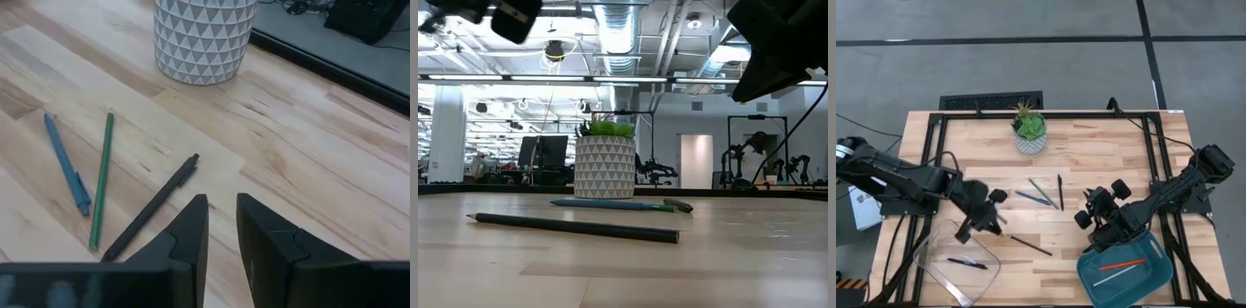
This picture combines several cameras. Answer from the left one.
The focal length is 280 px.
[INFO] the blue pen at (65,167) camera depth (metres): 0.279
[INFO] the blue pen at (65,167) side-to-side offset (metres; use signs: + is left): 0.143
